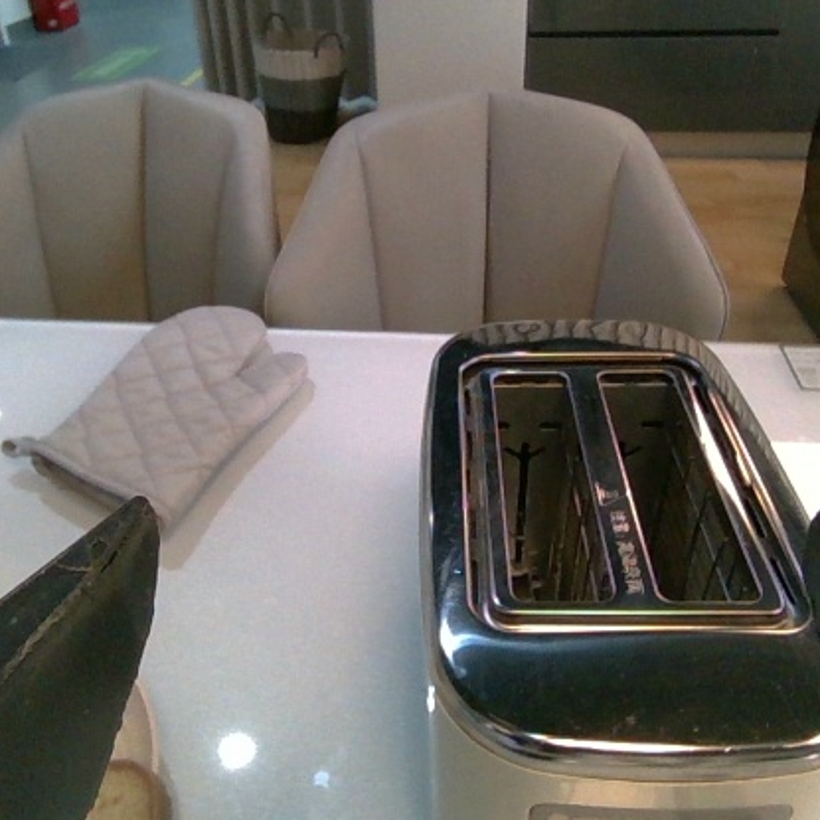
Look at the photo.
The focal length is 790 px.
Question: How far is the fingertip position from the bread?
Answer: From the end effector fingertips to the bread it is 348 mm.

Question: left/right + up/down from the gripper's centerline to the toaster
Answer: To center the toaster on the tool axis, the gripper moves 62 mm right and 148 mm down.

